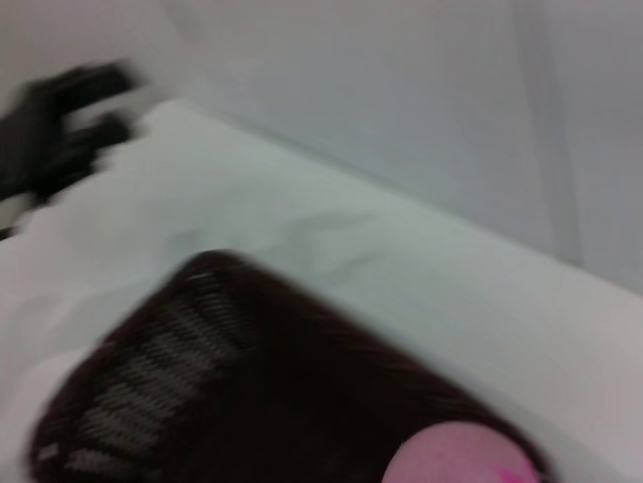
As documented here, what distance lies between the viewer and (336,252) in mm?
532

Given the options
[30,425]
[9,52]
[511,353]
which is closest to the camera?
[511,353]

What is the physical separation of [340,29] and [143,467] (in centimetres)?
34.1

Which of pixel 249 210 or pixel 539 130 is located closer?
pixel 539 130

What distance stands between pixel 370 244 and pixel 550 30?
259 millimetres

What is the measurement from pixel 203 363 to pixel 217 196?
0.218 metres

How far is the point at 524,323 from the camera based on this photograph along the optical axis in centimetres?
43.0

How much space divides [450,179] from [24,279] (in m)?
0.471

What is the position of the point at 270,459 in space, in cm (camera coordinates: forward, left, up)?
(42.4, 4.0, -15.0)

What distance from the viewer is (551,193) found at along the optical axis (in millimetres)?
395

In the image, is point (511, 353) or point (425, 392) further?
point (511, 353)

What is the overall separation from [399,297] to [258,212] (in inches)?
7.43

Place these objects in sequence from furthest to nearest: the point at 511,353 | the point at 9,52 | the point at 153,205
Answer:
1. the point at 9,52
2. the point at 153,205
3. the point at 511,353

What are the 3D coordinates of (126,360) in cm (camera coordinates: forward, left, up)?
(42.7, 14.1, -8.2)

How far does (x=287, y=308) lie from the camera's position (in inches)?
16.01

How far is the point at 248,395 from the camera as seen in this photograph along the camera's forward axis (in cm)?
46.4

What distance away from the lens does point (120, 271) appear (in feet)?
2.016

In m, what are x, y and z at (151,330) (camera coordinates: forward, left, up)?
(0.436, 0.126, -0.063)

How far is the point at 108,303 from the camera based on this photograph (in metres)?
0.591

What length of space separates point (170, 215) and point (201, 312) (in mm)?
216

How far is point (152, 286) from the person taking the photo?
22.92 inches

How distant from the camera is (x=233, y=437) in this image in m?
0.445

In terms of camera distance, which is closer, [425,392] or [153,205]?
[425,392]
